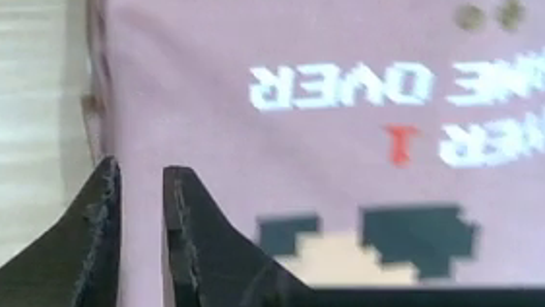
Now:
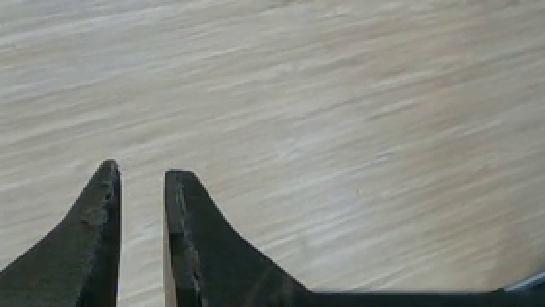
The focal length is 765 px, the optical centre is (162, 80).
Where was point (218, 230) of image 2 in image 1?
on the gripper
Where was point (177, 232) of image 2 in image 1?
on the gripper
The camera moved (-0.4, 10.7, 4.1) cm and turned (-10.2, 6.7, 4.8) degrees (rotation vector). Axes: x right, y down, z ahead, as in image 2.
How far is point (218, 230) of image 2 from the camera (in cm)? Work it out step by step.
In image 1: it moves with the camera, so can't triangulate
Depth ≈ 10.4 cm
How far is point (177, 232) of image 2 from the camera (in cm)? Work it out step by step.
In image 1: it moves with the camera, so can't triangulate
Depth ≈ 10.5 cm
